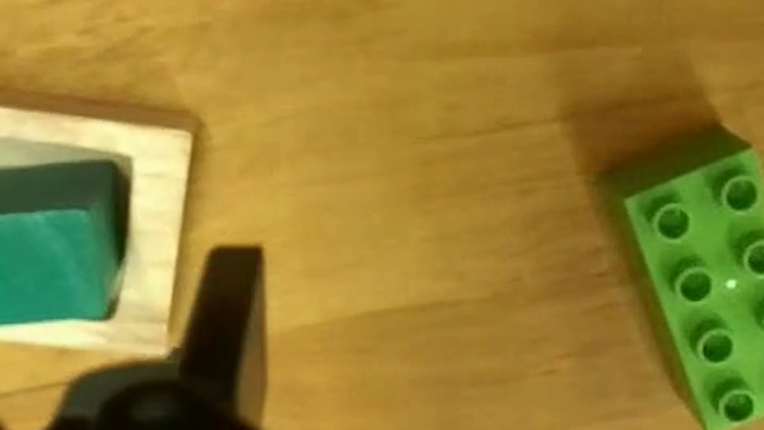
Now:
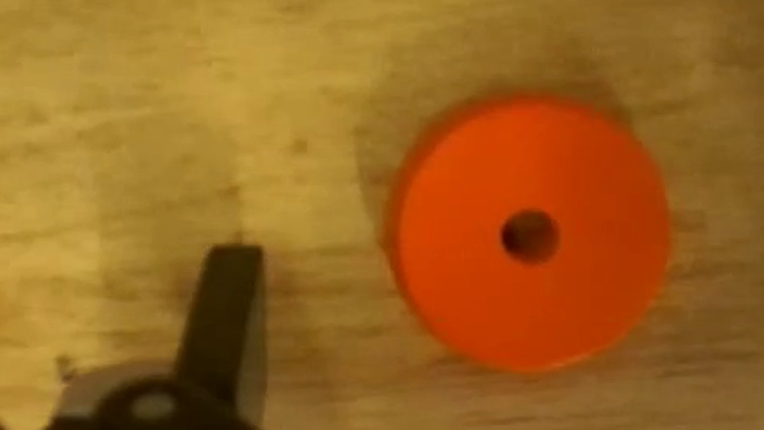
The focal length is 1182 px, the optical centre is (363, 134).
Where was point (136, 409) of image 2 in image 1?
on the gripper
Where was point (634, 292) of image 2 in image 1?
out of view
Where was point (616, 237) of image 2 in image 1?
out of view
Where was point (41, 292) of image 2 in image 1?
out of view
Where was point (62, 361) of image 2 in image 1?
out of view
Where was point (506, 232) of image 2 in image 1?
out of view
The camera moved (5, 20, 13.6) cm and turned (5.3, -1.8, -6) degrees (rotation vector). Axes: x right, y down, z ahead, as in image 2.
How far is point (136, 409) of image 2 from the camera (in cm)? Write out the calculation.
In image 1: it moves with the camera, so can't triangulate
Depth by eye: about 11.3 cm
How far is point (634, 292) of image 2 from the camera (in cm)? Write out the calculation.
In image 1: out of view, so can't triangulate
Depth by eye: about 15.4 cm
